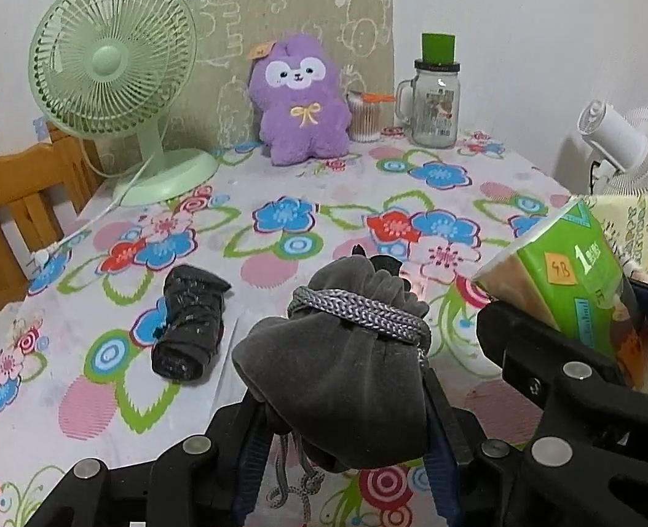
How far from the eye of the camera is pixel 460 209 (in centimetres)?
40.5

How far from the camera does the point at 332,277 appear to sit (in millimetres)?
103

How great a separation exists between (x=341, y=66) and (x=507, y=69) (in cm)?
34.7

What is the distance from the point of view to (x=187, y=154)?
568 millimetres

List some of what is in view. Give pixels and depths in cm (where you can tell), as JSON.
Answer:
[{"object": "green desk fan", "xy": [116, 80], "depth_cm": 34.7}, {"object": "cotton-swab tub", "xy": [364, 116], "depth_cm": 57.5}, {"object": "black rolled sock", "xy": [187, 325], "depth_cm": 24.8}, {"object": "grey drawstring pouch", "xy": [343, 370], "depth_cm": 8.7}, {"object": "purple plush toy", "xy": [299, 101], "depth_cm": 50.9}, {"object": "glass mug jar", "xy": [432, 104]}]

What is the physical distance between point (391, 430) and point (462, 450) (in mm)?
20

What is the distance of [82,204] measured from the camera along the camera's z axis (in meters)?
0.588

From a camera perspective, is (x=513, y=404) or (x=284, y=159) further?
(x=284, y=159)

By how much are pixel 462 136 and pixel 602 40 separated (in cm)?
50.9

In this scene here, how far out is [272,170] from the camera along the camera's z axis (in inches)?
20.91

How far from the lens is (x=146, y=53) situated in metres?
0.348

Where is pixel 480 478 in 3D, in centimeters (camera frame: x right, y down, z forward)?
(3.2, 4.4, 6.4)

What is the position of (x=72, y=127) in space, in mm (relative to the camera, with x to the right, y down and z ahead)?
(-315, -171, 373)

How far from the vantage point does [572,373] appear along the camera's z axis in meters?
0.065

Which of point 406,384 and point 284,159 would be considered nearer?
point 406,384

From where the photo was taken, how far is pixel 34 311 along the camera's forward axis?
12.37 inches

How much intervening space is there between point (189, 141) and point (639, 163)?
90.2 centimetres

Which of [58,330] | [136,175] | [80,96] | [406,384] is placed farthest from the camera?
[136,175]
